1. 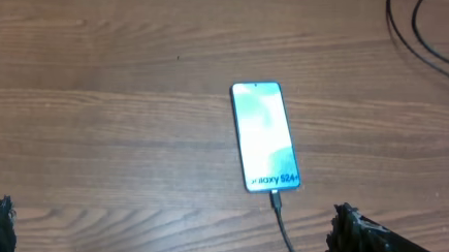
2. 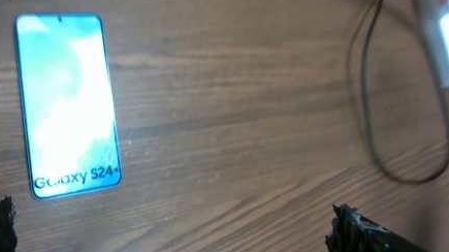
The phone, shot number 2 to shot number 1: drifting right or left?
right
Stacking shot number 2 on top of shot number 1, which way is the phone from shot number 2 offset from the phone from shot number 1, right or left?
left
